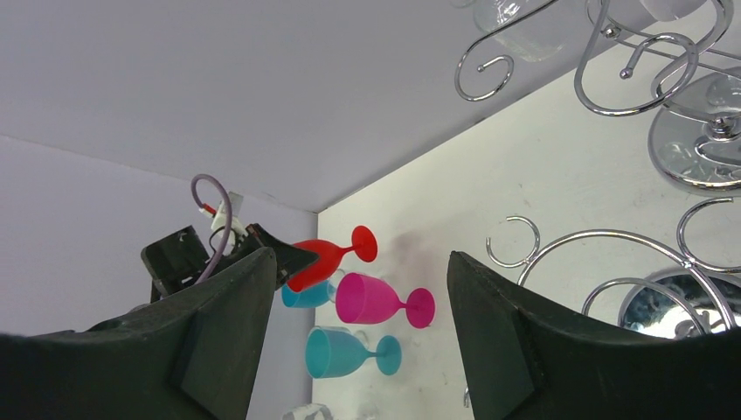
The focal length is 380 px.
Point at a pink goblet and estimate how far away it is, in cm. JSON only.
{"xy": [369, 304], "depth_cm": 59.6}
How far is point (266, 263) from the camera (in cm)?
13.6
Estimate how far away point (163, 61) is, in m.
0.562
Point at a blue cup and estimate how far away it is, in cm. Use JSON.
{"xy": [338, 353], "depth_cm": 63.7}
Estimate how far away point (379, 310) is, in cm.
61.1
